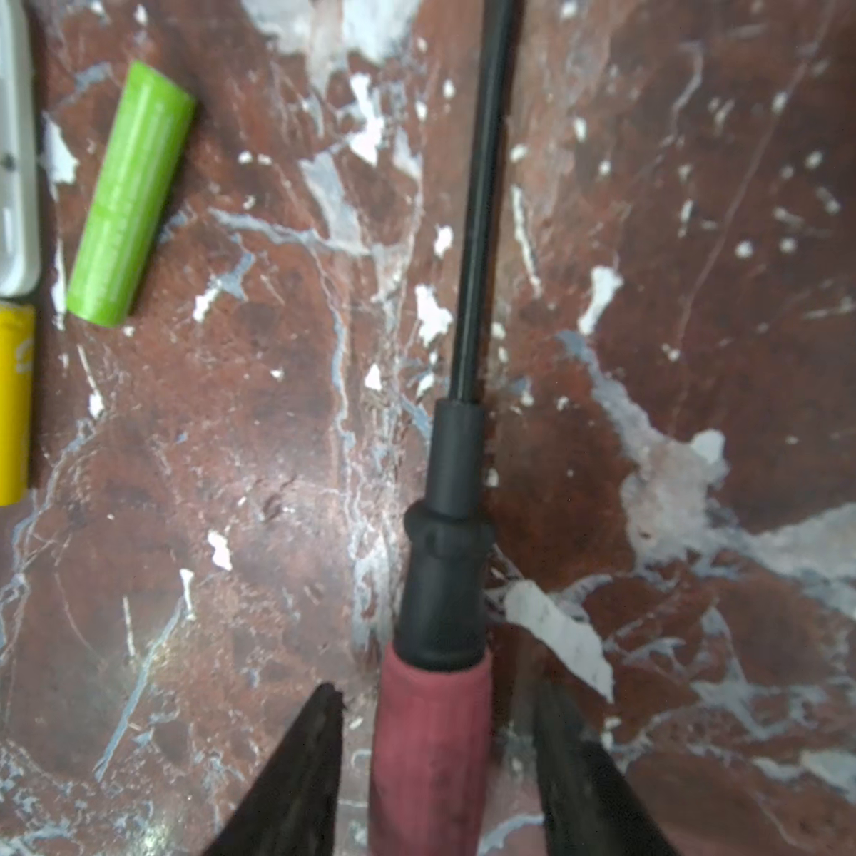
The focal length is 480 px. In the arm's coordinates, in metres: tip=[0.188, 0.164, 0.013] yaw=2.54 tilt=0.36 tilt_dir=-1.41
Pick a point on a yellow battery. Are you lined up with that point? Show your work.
Yellow battery: pixel (1, 322)
Spot straight below the gripper: (427, 707)
Offset right in the picture ≈ -0.091 m
Offset up in the picture ≈ 0.069 m
Picture right, in the arm's axes = (cos(yaw), sin(yaw)) = (cos(2.54), sin(2.54)) = (-0.824, 0.566)
Picture up, in the arm's axes = (-sin(yaw), cos(yaw)) = (-0.566, -0.824)
Move = offset right × picture right + offset up × picture up = -0.091 × (-0.824, 0.566) + 0.069 × (-0.566, -0.824) = (0.036, -0.108) m
Goal = tip + move = (0.188, 0.164) + (0.036, -0.108) = (0.224, 0.056) m
Distance to move = √(0.036² + (-0.108)²) = 0.114 m
Lined up (within 0.02 m)? 0.114 ≥ 0.02, so no
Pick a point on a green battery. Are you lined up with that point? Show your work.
Green battery: pixel (153, 117)
Spot straight below the gripper: (427, 707)
Offset right in the picture ≈ -0.046 m
Offset up in the picture ≈ 0.101 m
Picture right, in the arm's axes = (cos(yaw), sin(yaw)) = (cos(2.54), sin(2.54)) = (-0.824, 0.566)
Picture up, in the arm's axes = (-sin(yaw), cos(yaw)) = (-0.566, -0.824)
Move = offset right × picture right + offset up × picture up = -0.046 × (-0.824, 0.566) + 0.101 × (-0.566, -0.824) = (-0.019, -0.109) m
Goal = tip + move = (0.188, 0.164) + (-0.019, -0.109) = (0.169, 0.055) m
Distance to move = √((-0.019)² + (-0.109)²) = 0.111 m
Lined up (within 0.02 m)? 0.111 ≥ 0.02, so no
